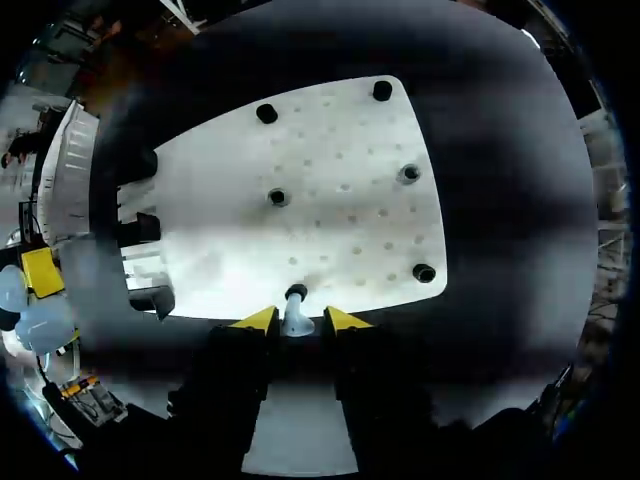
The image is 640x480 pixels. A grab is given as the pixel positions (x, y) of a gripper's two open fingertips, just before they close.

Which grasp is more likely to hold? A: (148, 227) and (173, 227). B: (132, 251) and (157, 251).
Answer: A

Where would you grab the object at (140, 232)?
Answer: [[156, 205], [160, 249]]

